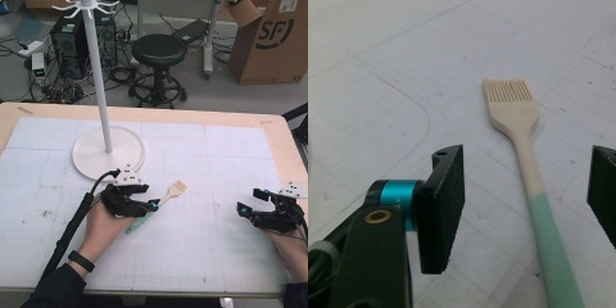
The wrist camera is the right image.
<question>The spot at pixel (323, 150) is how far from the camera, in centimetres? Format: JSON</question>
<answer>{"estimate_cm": 16.5}</answer>
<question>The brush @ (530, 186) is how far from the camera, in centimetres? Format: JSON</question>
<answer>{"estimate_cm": 14.5}</answer>
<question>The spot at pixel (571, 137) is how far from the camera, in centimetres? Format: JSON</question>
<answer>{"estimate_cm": 17.1}</answer>
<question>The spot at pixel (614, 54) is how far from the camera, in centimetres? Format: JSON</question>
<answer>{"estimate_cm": 23.2}</answer>
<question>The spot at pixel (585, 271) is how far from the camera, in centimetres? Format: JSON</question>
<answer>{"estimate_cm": 12.0}</answer>
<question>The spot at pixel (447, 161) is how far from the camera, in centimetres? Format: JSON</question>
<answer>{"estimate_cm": 9.3}</answer>
